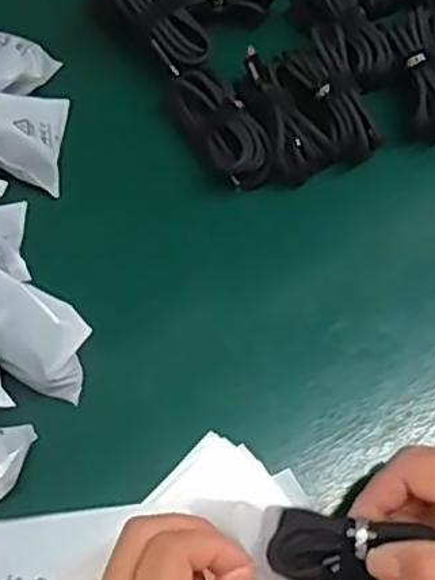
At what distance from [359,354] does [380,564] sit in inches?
4.82

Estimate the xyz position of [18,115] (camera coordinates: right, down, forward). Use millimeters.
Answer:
(-114, -99, 432)

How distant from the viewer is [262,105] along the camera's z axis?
0.444m

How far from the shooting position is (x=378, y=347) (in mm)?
422

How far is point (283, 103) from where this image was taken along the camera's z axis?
17.36 inches

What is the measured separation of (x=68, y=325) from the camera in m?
0.395

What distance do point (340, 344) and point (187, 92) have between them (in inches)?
6.63

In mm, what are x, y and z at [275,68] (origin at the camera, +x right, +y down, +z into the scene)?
(34, -132, 460)

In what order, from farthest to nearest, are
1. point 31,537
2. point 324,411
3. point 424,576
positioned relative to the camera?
point 324,411
point 31,537
point 424,576

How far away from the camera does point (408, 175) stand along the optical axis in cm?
45.1

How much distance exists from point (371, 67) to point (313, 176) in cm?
7.0

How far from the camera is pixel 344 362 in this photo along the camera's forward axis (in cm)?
42.1

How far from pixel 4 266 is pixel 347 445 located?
20.6 centimetres

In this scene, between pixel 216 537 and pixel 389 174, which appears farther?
pixel 389 174

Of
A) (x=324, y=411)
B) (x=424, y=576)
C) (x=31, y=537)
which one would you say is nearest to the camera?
(x=424, y=576)

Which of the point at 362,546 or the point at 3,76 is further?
the point at 3,76

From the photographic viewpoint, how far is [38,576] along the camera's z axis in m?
0.370

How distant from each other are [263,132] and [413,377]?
15.7cm

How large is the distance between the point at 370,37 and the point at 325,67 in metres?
0.036

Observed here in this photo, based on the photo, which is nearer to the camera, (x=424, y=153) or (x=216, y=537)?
(x=216, y=537)

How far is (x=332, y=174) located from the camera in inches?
17.96

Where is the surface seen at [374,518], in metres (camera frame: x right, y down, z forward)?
(0.069, 0.100, 0.347)

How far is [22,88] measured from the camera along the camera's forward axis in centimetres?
45.4
